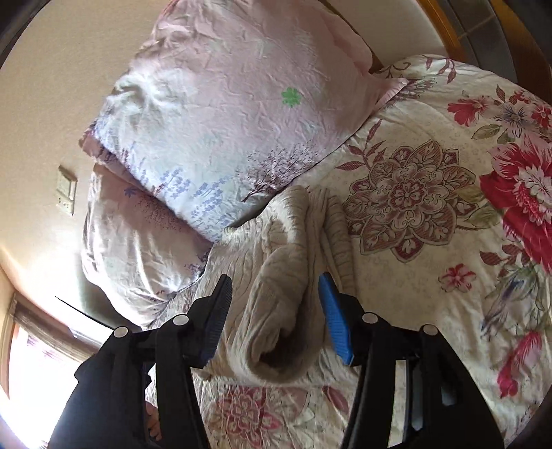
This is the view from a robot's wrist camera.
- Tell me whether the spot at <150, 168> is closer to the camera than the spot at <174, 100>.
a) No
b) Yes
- a
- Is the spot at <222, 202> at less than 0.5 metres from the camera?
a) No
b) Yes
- b
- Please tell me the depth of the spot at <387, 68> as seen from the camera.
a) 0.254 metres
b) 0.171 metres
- a
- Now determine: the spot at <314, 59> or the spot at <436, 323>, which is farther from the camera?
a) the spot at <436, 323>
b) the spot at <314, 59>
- b
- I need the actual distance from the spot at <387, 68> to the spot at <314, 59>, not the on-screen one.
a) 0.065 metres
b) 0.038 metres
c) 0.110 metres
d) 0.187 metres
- d
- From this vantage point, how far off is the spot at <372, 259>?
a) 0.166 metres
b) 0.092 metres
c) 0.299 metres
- a
